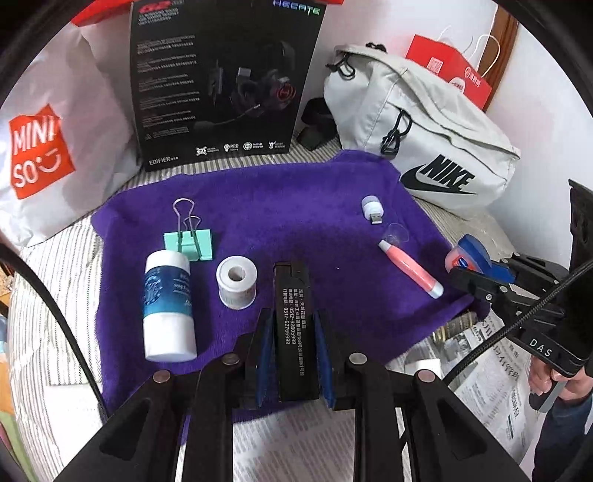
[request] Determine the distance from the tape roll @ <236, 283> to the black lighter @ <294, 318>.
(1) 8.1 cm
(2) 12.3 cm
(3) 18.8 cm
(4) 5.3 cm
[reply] 4
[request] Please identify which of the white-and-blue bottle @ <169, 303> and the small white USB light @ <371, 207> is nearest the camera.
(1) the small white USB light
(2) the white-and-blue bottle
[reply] 2
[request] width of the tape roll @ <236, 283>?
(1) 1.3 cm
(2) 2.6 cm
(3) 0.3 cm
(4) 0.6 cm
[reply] 2
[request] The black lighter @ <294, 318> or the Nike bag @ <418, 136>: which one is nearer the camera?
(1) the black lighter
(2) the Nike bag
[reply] 1
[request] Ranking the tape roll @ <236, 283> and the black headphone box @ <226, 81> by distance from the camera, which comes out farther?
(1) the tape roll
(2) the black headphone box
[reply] 2
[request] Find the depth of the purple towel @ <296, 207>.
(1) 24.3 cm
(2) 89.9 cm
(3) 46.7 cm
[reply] 1
